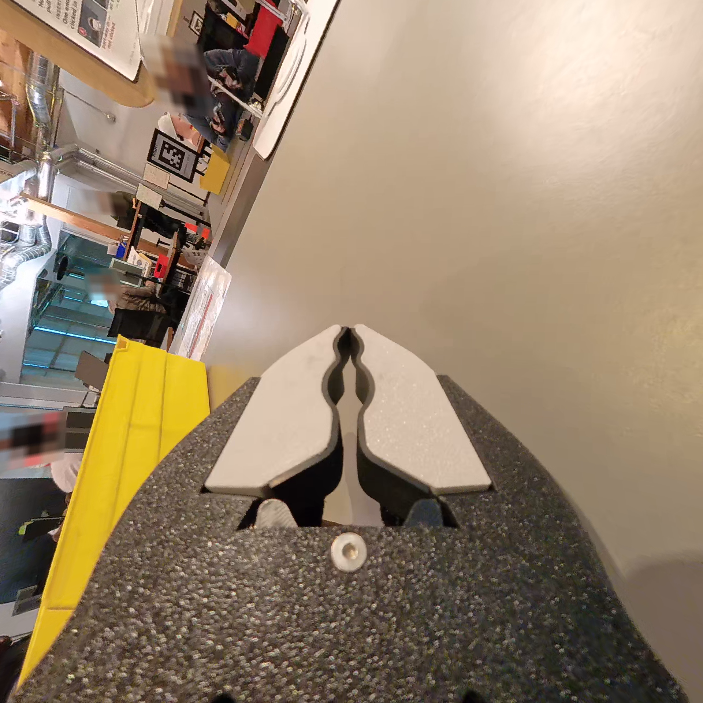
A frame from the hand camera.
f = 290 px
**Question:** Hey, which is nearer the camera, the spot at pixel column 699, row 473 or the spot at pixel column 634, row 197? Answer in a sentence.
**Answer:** When the spot at pixel column 699, row 473 and the spot at pixel column 634, row 197 are compared by distance to the camera, the closer is the spot at pixel column 699, row 473.

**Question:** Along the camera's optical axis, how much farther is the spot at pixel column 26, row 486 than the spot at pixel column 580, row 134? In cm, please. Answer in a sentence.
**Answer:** The distance from the camera to the spot at pixel column 26, row 486 minus the distance to the spot at pixel column 580, row 134 comes out to 412.0 cm.

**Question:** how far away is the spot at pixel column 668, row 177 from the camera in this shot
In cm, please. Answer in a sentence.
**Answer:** The distance from the camera to the spot at pixel column 668, row 177 is 8.3 cm.

